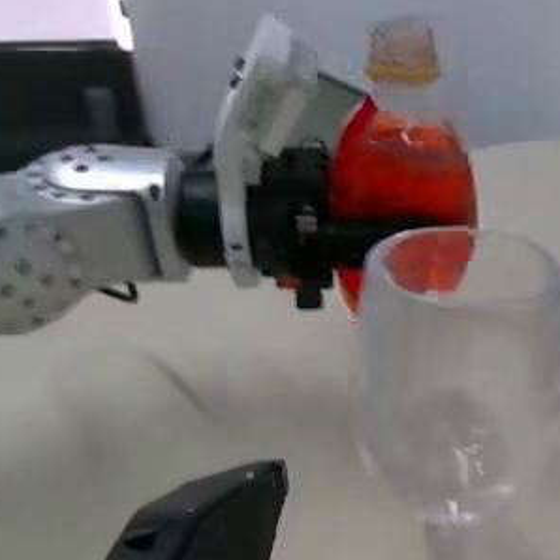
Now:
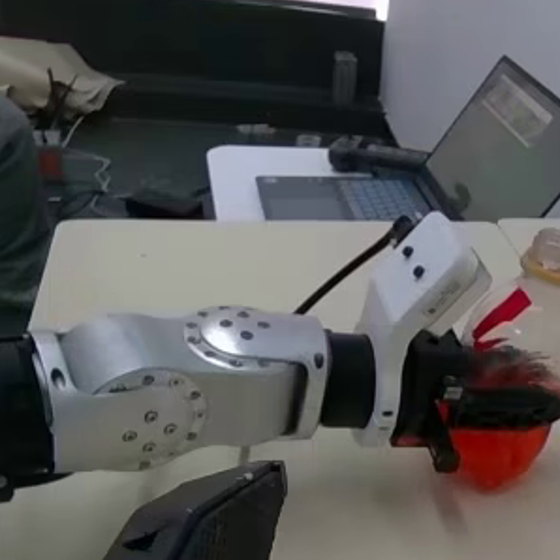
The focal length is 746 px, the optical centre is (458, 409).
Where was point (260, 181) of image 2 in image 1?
hidden
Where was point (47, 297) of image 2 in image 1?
out of view
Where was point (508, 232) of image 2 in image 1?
hidden
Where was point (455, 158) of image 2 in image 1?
hidden
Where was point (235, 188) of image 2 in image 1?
hidden
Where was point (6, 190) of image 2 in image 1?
out of view
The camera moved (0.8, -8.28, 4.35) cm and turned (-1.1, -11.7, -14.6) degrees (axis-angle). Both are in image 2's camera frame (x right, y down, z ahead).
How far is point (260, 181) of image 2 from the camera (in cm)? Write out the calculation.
Match in image 1: hidden, so can't triangulate
Estimated depth ≈ 103.3 cm
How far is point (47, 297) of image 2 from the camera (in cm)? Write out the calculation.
Match in image 1: out of view, so can't triangulate
Estimated depth ≈ 51.6 cm
